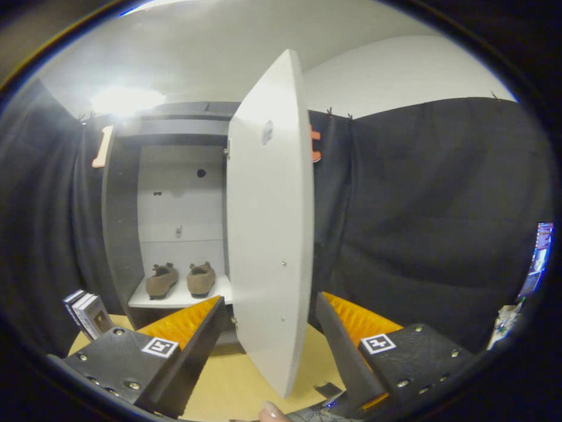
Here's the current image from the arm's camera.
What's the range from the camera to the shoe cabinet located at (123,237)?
Roughly 0.448 m
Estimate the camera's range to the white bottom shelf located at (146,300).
Roughly 0.415 m
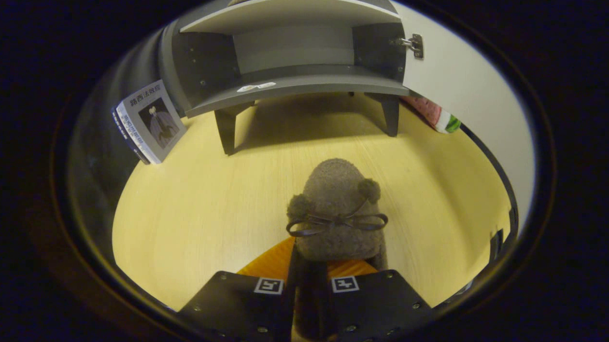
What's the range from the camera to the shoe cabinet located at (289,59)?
Roughly 0.348 m
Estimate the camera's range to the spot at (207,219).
Roughly 0.181 m
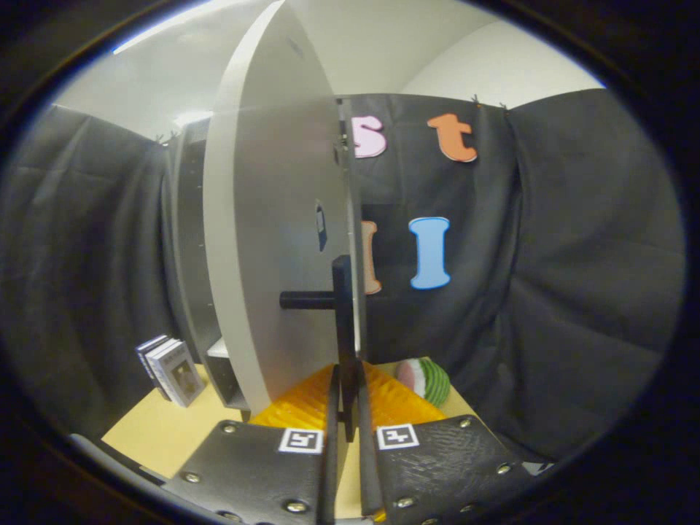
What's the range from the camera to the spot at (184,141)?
Roughly 0.348 m
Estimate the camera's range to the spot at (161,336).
Roughly 0.581 m
